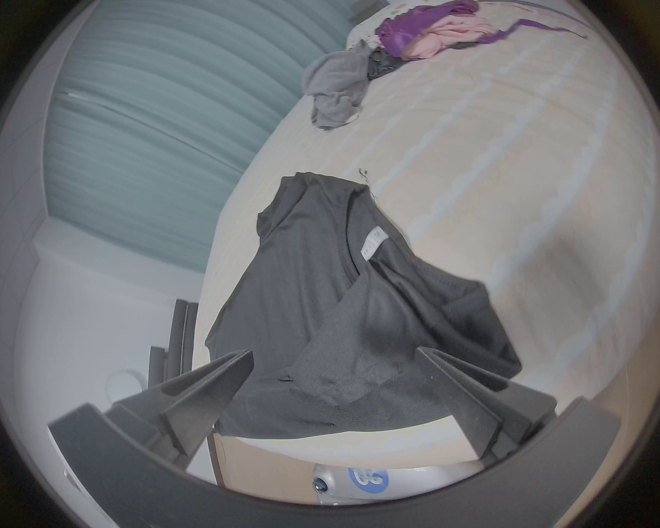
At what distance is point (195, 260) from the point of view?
6.837 feet

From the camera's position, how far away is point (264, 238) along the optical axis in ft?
1.204

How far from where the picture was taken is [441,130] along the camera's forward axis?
0.514 feet

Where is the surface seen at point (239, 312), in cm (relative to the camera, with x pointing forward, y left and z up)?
(36.6, 20.2, -11.0)

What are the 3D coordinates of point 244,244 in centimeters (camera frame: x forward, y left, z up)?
(49.3, 25.0, 5.7)

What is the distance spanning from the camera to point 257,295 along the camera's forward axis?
1.055ft

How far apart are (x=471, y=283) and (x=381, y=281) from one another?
0.224 ft

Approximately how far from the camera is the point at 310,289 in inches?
8.68

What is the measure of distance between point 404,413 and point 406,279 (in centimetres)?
10.4

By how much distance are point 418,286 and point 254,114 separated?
1.636 metres

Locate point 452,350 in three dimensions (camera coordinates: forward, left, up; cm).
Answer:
(9.5, -8.0, -5.6)

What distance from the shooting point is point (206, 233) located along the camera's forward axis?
5.950ft

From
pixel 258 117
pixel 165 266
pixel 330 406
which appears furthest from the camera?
pixel 165 266

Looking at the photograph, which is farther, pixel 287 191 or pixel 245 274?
pixel 245 274

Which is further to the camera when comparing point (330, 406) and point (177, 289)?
point (177, 289)

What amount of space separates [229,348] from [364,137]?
0.508 m

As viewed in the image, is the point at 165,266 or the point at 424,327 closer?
the point at 424,327

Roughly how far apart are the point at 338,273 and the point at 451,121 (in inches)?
8.92

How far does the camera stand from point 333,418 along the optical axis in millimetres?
138

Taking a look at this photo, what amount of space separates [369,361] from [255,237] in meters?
0.410

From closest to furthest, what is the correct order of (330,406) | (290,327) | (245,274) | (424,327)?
(424,327) → (330,406) → (290,327) → (245,274)

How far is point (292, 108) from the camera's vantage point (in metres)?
1.103

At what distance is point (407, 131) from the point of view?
0.629 feet
